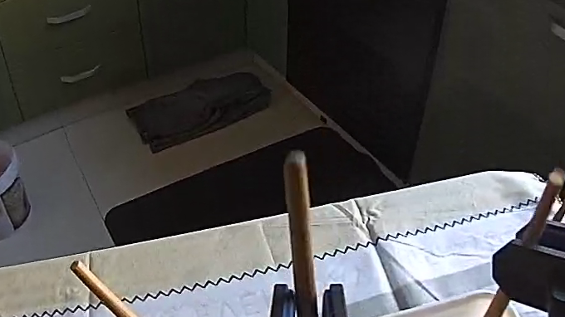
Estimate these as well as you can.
**Question:** How far is the cloth near (x=206, y=107) from where the picture was taken? Roughly is fine.
**Answer:** 1.7 m

**Question:** Along whichever side is longest, how long is the cloth near (x=206, y=107)? Roughly is fine.
**Answer:** 0.5 m

